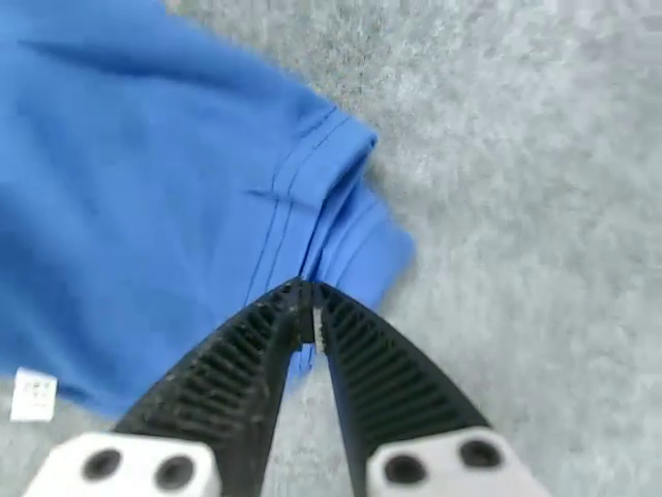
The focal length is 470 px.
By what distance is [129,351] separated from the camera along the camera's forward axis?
20.0cm

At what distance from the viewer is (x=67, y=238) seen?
0.186 m

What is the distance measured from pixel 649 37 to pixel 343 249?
0.147 metres

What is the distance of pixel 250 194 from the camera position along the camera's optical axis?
0.608ft

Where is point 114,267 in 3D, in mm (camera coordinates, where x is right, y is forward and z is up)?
(-86, 191, -11)

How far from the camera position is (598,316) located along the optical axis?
21.5 centimetres

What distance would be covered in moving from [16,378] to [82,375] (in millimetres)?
28

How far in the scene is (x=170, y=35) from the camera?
0.167m

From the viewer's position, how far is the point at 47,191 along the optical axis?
180 millimetres

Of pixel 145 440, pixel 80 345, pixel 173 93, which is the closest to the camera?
pixel 145 440

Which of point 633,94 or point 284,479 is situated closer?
point 633,94

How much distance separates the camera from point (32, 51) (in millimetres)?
168

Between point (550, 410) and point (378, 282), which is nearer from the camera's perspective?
point (378, 282)

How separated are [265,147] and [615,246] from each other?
0.517 feet

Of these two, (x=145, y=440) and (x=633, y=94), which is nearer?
(x=145, y=440)

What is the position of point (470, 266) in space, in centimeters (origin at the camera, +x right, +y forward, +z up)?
(6.2, 20.3, -1.1)

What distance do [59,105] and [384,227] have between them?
0.427 feet

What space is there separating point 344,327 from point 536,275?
5.05 inches

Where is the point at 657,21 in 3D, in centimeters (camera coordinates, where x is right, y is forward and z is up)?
(13.1, 18.3, 8.7)

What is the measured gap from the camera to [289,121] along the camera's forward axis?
17.8 cm

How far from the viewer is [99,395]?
0.203 m

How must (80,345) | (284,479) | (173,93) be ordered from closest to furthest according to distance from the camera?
(173,93), (80,345), (284,479)

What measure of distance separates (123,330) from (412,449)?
0.514 feet
